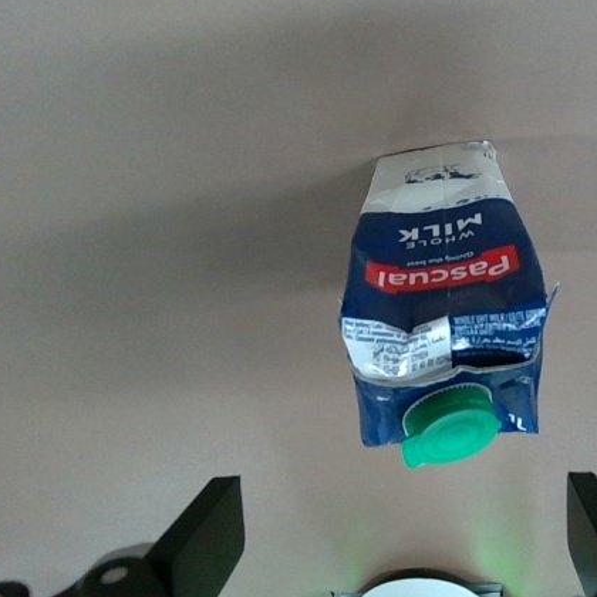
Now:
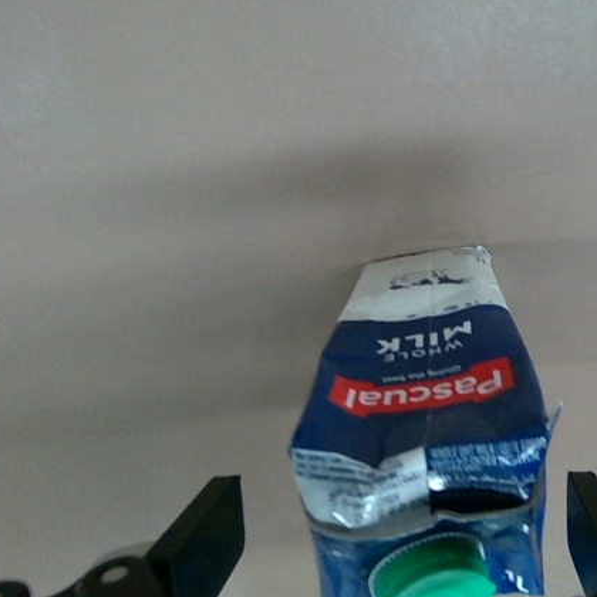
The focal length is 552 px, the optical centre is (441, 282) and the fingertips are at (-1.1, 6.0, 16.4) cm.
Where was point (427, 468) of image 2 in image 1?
[451, 332]
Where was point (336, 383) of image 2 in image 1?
[368, 266]
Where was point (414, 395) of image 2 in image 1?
[434, 277]
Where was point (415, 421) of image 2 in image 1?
[438, 297]
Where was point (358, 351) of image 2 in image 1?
[383, 240]
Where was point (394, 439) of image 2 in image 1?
[421, 311]
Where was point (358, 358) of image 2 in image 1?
[384, 246]
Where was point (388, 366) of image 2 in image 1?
[410, 252]
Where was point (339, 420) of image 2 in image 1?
[375, 295]
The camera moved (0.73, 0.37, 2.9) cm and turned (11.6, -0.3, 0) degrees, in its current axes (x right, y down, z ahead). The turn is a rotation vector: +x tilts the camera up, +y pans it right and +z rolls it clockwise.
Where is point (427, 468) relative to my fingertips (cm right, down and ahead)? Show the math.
Match in image 1: (451, 332)
Lens distortion: small
Without the rotation = (451, 332) rotated by (-11.6, 0.3, 0) degrees = (454, 448)
Shift in x = 454 − 427 = 27 px
Pixels from centre = 454 − 441 = 13 px
Depth = (focal length × move right − pixels from centre × move ahead) ÷ shift = (552 × 0.73 − 13 × 2.9) ÷ 27 = (402.96 − 37.7) ÷ 27 = 365.26 ÷ 27 = 13.5 cm
Right of the camera = (x − centre x) × depth ÷ focal length = (427 − 441) × 13.5 ÷ 552 = -0.3 cm
Down from the camera = (y − centre y) × depth ÷ focal length = (468 − 282) × 13.5 ÷ 552 = 4.5 cm
Offset = (right, down, depth) − fingertips = (-0.3, 4.5, 13.5) − (-1.1, 6.0, 16.4) = (0.8, -1.5, -2.9) cm
Is that point where the fingertips would close? maybe
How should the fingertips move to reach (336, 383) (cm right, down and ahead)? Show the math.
Match in image 1: (368, 266)
Lens distortion: small
Without the rotation = (368, 266) rotated by (-11.6, 0.3, 0) degrees = (370, 379)
Shift in x = 370 − 336 = 34 px
Pixels from centre = 370 − 441 = -71 px
Depth = (focal length × move right − pixels from centre × move ahead) ÷ shift = (552 × 0.73 − (-71) × 2.9) ÷ 34 = (402.96 − (-205.9)) ÷ 34 = 608.86 ÷ 34 = 17.9 cm
Right of the camera = (x − centre x) × depth ÷ focal length = (336 − 441) × 17.9 ÷ 552 = -3.4 cm
Down from the camera = (y − centre y) × depth ÷ focal length = (383 − 282) × 17.9 ÷ 552 = 3.3 cm
Offset = (right, down, depth) − fingertips = (-3.4, 3.3, 17.9) − (-1.1, 6.0, 16.4) = (-2.3, -2.7, 1.5) cm
Is that point where the fingertips would close? no
